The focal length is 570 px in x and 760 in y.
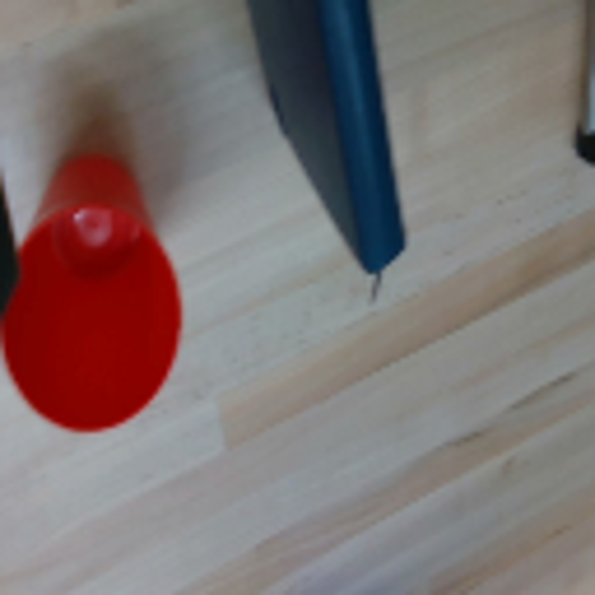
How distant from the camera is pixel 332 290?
1.266 feet

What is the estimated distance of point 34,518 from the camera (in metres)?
0.37

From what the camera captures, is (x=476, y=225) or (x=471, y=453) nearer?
(x=476, y=225)

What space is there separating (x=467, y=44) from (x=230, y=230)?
0.17m

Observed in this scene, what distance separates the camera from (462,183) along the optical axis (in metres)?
0.39

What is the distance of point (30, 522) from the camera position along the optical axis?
37.4 cm

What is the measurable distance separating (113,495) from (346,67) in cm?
28.5

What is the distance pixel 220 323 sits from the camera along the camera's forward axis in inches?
14.50

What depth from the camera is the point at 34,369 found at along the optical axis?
266 mm

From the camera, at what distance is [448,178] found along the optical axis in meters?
0.39

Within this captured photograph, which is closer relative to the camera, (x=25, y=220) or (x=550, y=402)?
(x=25, y=220)

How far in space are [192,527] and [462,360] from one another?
8.73 inches

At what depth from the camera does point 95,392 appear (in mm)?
280

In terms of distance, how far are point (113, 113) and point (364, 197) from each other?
16.2cm

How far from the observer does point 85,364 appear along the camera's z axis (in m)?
0.29

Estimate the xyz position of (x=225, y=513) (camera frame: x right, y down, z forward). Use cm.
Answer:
(-5.3, 11.9, 42.1)

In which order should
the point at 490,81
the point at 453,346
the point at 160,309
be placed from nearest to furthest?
the point at 160,309
the point at 490,81
the point at 453,346

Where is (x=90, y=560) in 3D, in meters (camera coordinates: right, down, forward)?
(-0.143, 0.136, 0.397)

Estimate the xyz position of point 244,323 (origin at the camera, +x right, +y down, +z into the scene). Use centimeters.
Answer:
(-3.5, 1.3, 37.3)

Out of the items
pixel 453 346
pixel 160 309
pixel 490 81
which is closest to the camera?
pixel 160 309

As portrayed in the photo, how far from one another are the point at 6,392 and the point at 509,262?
0.34 m

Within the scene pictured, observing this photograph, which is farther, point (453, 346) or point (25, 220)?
point (453, 346)

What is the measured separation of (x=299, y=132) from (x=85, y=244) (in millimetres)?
137
